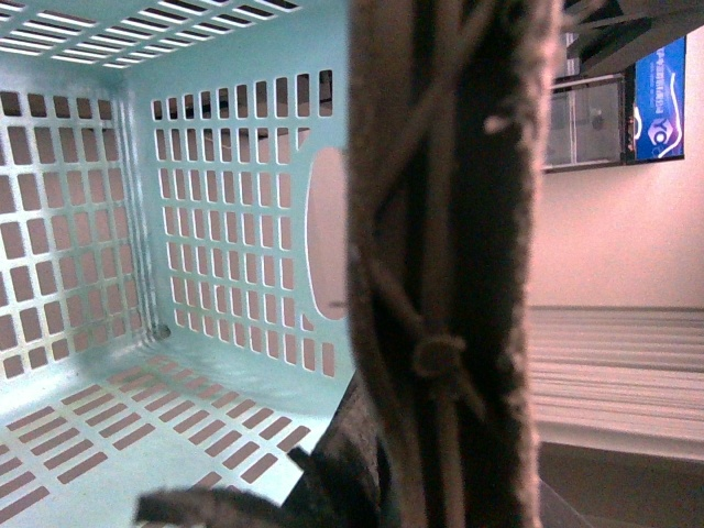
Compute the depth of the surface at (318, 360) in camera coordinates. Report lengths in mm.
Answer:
282 millimeters
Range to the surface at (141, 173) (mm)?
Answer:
315 millimeters
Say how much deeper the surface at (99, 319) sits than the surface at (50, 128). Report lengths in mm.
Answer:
44 millimeters
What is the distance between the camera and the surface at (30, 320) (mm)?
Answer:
278 millimeters
